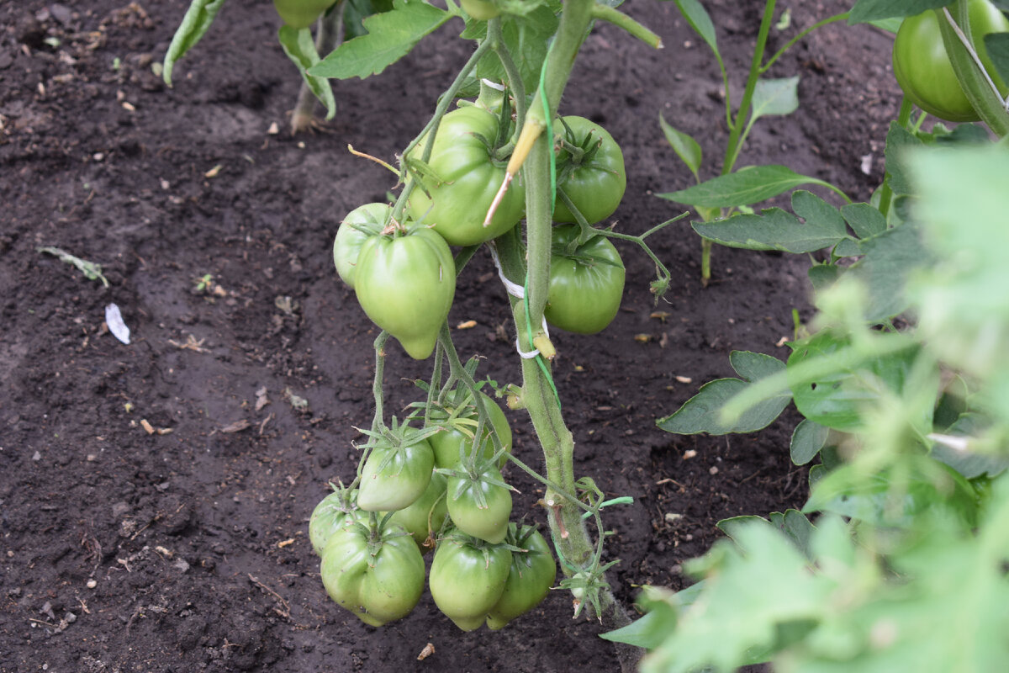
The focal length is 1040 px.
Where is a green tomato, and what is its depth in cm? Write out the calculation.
Location: (464, 181)
Edges: (459, 108), (468, 244)
Span in the image = √((468 − 459)² + (244 − 108)²) = 136 px
Physical span ≈ 7.6 cm
Depth = focal length × physical span / span in the image = 1040 × 7.6 / 136 = 58.1 cm
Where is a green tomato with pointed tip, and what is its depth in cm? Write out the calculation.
Location: (407, 286)
Edges: (398, 234), (419, 359)
Span in the image = √((419 − 398)² + (359 − 234)²) = 127 px
Physical span ≈ 6.7 cm
Depth = focal length × physical span / span in the image = 1040 × 6.7 / 127 = 54.9 cm
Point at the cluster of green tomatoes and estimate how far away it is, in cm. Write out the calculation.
Location: (458, 219)
Edges: (337, 267), (624, 188)
Span in the image = √((624 − 337)² + (267 − 188)²) = 298 px
Physical span ≈ 16.6 cm
Depth = focal length × physical span / span in the image = 1040 × 16.6 / 298 = 57.9 cm
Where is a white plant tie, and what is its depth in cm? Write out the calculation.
Location: (516, 294)
Edges: (493, 241), (536, 355)
Span in the image = √((536 − 493)² + (355 − 241)²) = 122 px
Physical span ≈ 7.5 cm
Depth = focal length × physical span / span in the image = 1040 × 7.5 / 122 = 63.9 cm
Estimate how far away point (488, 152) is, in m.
0.587
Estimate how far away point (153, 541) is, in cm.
83.4
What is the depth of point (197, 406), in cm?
94.9
